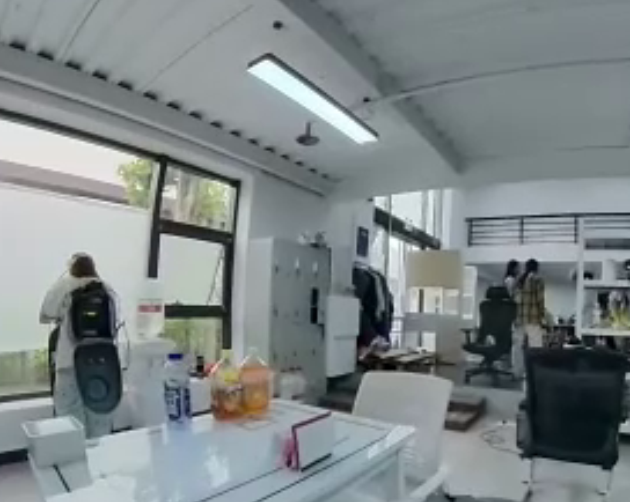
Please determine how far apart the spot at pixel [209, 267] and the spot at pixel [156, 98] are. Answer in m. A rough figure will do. 1.8 m.
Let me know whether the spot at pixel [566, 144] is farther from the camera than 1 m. Yes.
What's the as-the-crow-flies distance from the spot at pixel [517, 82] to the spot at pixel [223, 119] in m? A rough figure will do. 2.7 m.
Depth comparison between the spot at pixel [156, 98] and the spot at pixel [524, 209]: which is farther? The spot at pixel [524, 209].
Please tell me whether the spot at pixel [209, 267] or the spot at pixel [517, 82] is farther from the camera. The spot at pixel [209, 267].
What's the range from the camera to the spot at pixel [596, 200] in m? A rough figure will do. 3.8 m.
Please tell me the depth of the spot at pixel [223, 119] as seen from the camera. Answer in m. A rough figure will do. 3.6 m.
